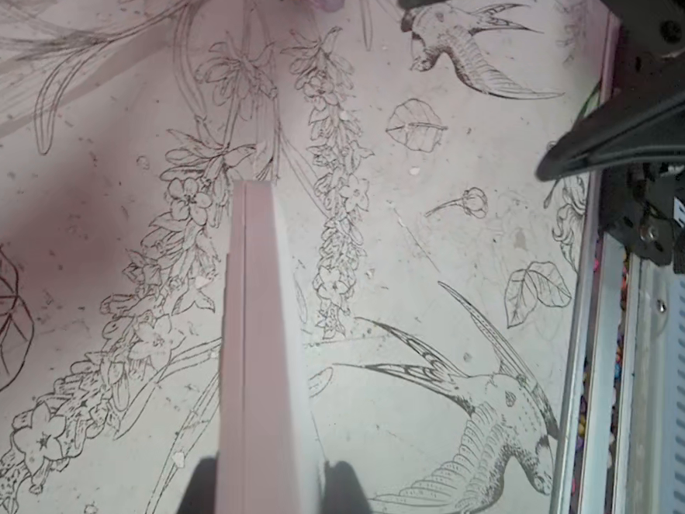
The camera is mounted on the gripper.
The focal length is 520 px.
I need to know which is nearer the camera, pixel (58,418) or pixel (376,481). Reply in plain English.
Comparing pixel (58,418) and pixel (376,481), the smaller distance from the camera belongs to pixel (58,418).
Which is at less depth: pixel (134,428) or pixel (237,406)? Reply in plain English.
Looking at pixel (134,428) and pixel (237,406), the camera sits closer to pixel (237,406).
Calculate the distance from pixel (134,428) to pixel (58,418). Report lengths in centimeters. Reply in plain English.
The segment joining pixel (134,428) and pixel (58,418) has a length of 3.0 cm.
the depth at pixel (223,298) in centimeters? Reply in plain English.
Looking through the camera, pixel (223,298) is about 24.1 cm away.
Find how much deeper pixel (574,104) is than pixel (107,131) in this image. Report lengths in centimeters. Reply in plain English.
The additional distance from the camera to pixel (574,104), beyond pixel (107,131), is 20.5 cm.
